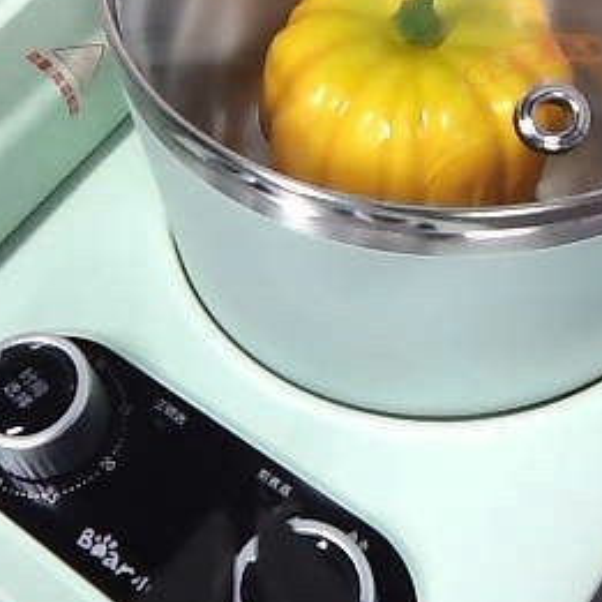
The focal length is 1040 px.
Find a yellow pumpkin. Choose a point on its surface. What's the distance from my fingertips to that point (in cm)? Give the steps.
Where the fingertips would meet: pixel (248, 550), depth ~ 12.3 cm
Yellow pumpkin: pixel (397, 72), depth ~ 25.5 cm
Ahead = object depth - fingertip depth = 25.5 - 12.3 = 13.2 cm
Right of the fingertips ~ 3.8 cm
Down from the fingertips ~ -8.6 cm
Distance = sqrt(ahead**2 + right**2 + down**2) = sqrt(13.2**2 + 3.8**2 + (-8.6)**2) = 16.2 cm
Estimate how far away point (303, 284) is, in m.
0.23
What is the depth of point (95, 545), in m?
0.26
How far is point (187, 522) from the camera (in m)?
0.26
